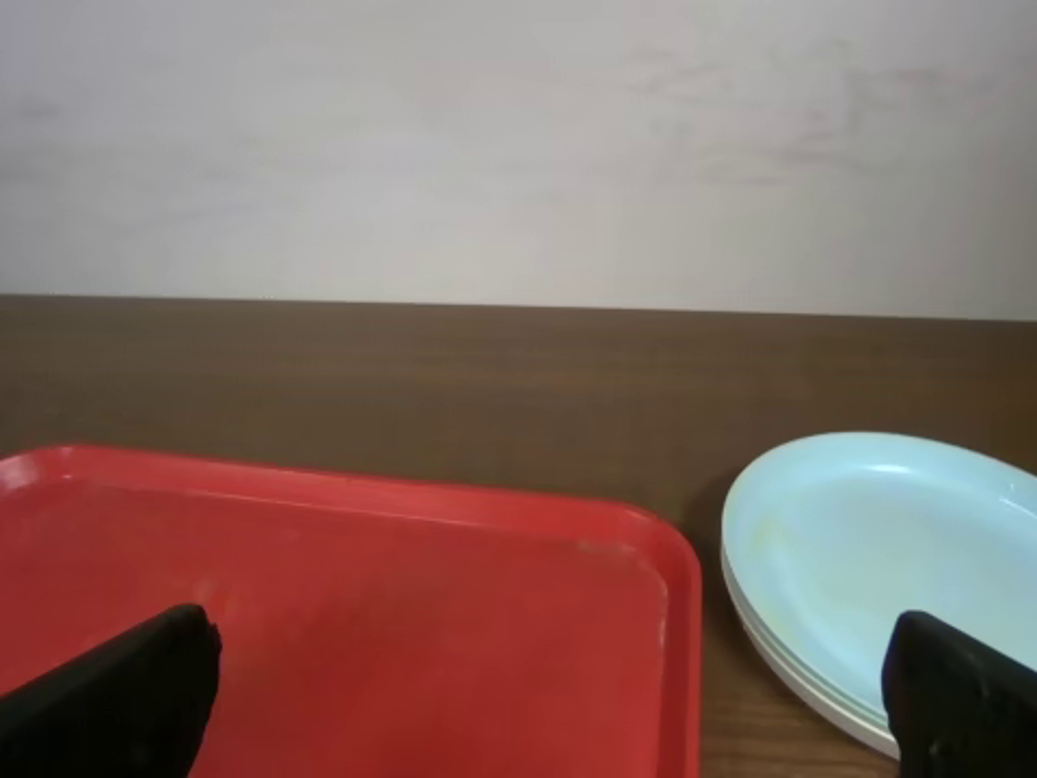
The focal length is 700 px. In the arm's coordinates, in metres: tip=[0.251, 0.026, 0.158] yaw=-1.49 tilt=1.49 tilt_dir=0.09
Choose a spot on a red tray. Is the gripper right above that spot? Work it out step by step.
Red tray: at (459, 623)
Going straight down, the gripper lands: below the picture
Error right in the picture ≈ -0.047 m
Error up in the picture ≈ 0.156 m
Picture right, in the arm's axes = (cos(yaw), sin(yaw)) = (cos(-1.49), sin(-1.49)) = (0.081, -0.997)
Picture up, in the arm's axes = (-sin(yaw), cos(yaw)) = (0.997, 0.081)
Move = error right · picture right + error up · picture up = -0.047 · (0.081, -0.997) + 0.156 · (0.997, 0.081) = (0.152, 0.059) m
Target = tip + move = (0.251, 0.026) + (0.152, 0.059) = (0.403, 0.085) m
Distance to move = √(0.152² + 0.059²) = 0.163 m
Lined up (within 0.02 m)? 0.163 ≥ 0.02, so no
